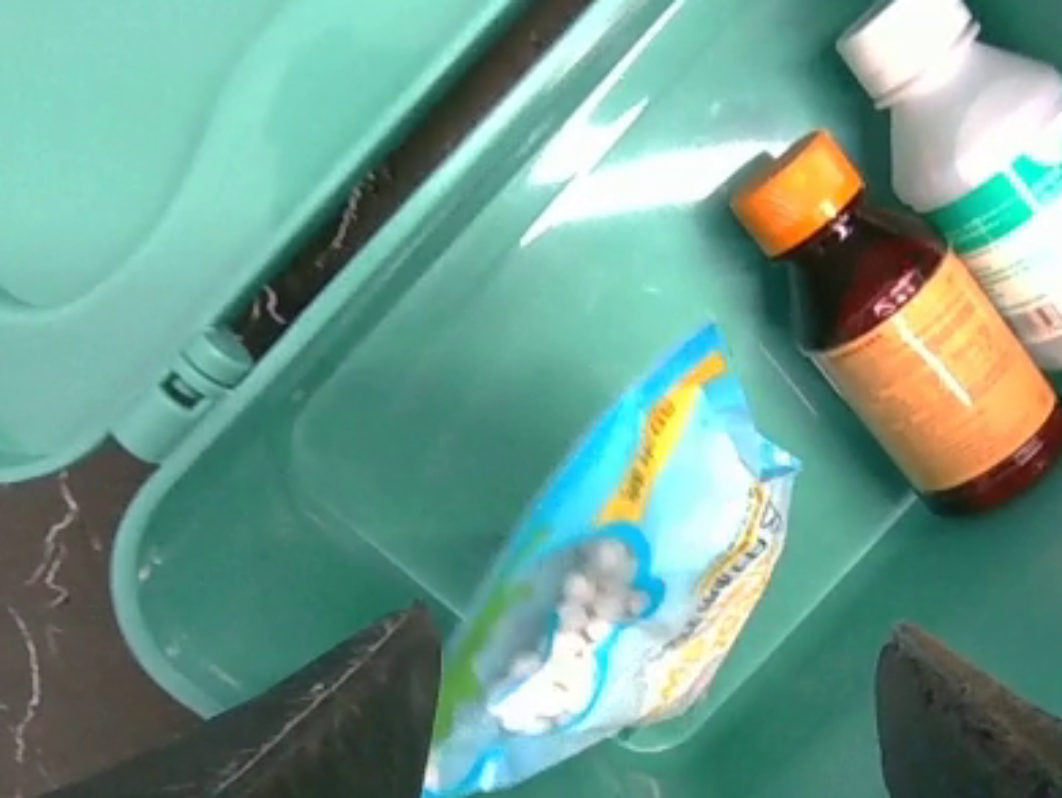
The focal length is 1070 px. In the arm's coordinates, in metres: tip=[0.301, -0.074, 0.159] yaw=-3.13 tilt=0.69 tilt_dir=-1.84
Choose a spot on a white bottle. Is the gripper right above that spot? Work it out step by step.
White bottle: at (1000, 159)
Spot straight below the gripper: (607, 574)
Offset right in the picture: about 0.102 m
Offset up in the picture: about 0.077 m
Picture right, in the arm's axes = (cos(yaw), sin(yaw)) = (cos(-3.13), sin(-3.13)) = (-1.000, -0.012)
Picture up, in the arm's axes = (-sin(yaw), cos(yaw)) = (0.012, -1.000)
Move = offset right * picture right + offset up * picture up = 0.102 * (-1.000, -0.012) + 0.077 * (0.012, -1.000) = (-0.101, -0.078) m
Goal = tip + move = (0.301, -0.074) + (-0.101, -0.078) = (0.200, -0.152) m
Distance to move = sqrt((-0.101)^2 + (-0.078)^2) = 0.128 m
Lined up (within 0.02 m)? 0.128 >= 0.02, so no
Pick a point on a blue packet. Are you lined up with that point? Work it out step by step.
Blue packet: at (614, 605)
Spot straight below the gripper: (607, 574)
Offset right in the picture: about 0.001 m
Offset up in the picture: about -0.006 m
Picture right, in the arm's axes = (cos(yaw), sin(yaw)) = (cos(-3.13), sin(-3.13)) = (-1.000, -0.012)
Picture up, in the arm's axes = (-sin(yaw), cos(yaw)) = (0.012, -1.000)
Move = offset right * picture right + offset up * picture up = 0.001 * (-1.000, -0.012) + (-0.006) * (0.012, -1.000) = (-0.001, 0.006) m
Goal = tip + move = (0.301, -0.074) + (-0.001, 0.006) = (0.300, -0.068) m
Distance to move = sqrt((-0.001)^2 + 0.006^2) = 0.006 m
Lined up (within 0.02 m)? 0.006 < 0.02, so yes
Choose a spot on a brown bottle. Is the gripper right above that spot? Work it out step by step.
Brown bottle: at (905, 333)
Spot straight below the gripper: (607, 574)
Offset right in the picture: about 0.080 m
Offset up in the picture: about 0.037 m
Picture right, in the arm's axes = (cos(yaw), sin(yaw)) = (cos(-3.13), sin(-3.13)) = (-1.000, -0.012)
Picture up, in the arm's axes = (-sin(yaw), cos(yaw)) = (0.012, -1.000)
Move = offset right * picture right + offset up * picture up = 0.080 * (-1.000, -0.012) + 0.037 * (0.012, -1.000) = (-0.080, -0.038) m
Goal = tip + move = (0.301, -0.074) + (-0.080, -0.038) = (0.221, -0.112) m
Distance to move = sqrt((-0.080)^2 + (-0.038)^2) = 0.089 m
Lined up (within 0.02 m)? 0.089 >= 0.02, so no
